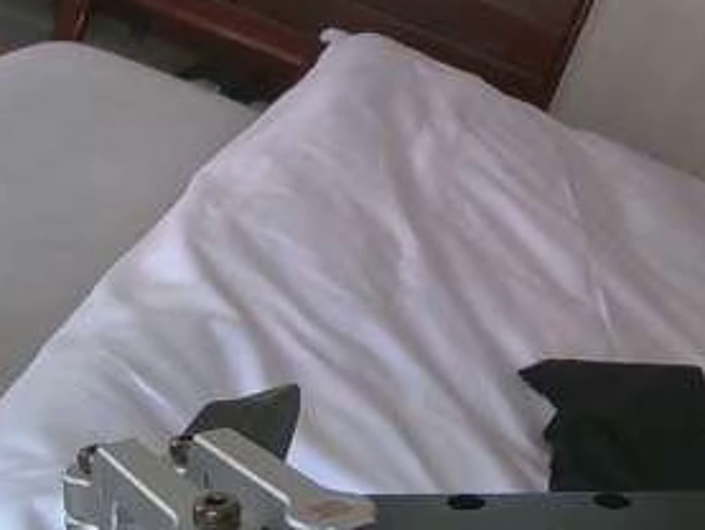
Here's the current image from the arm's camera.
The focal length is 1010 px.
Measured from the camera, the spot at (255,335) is 67.4 cm away.
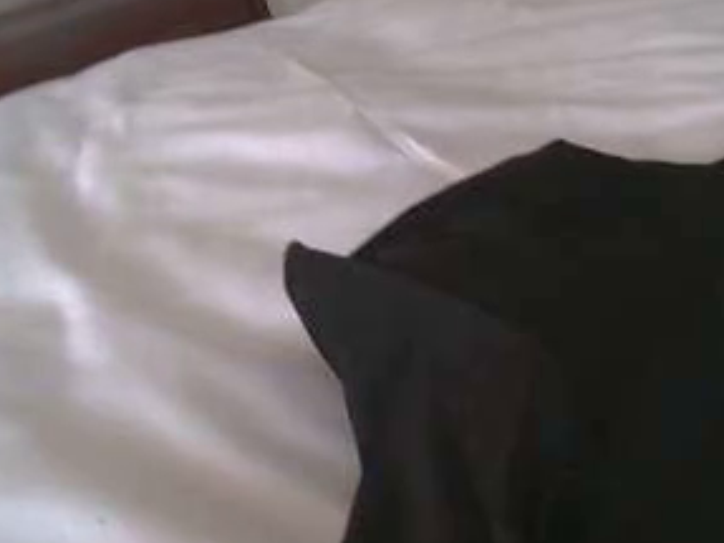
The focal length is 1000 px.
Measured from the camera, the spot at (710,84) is 54.9 cm away.
